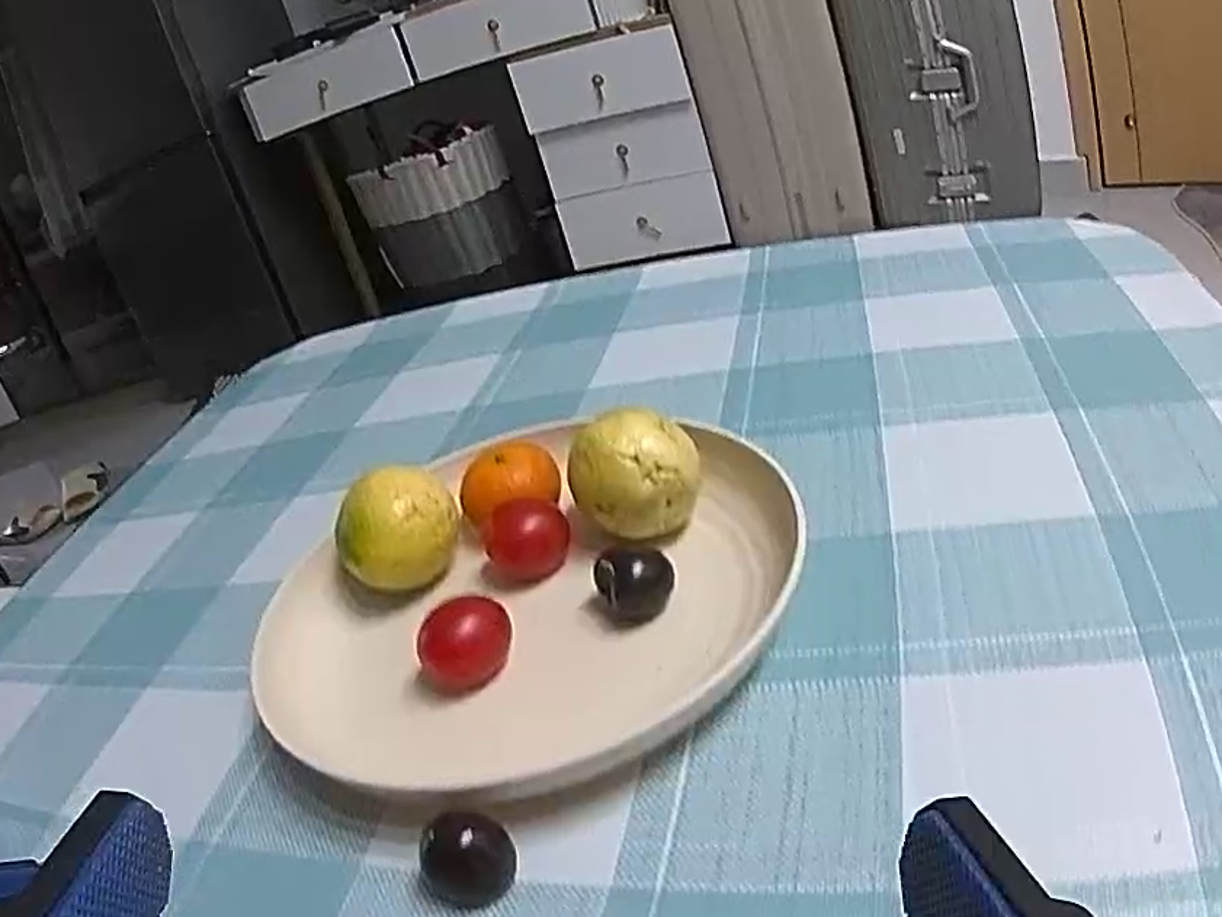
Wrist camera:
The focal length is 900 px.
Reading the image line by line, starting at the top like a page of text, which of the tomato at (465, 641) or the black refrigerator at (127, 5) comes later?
the tomato
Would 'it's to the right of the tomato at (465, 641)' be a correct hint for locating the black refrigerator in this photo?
no
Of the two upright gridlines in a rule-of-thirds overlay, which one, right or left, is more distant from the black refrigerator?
right
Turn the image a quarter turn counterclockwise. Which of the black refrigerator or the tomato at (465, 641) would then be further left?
the black refrigerator
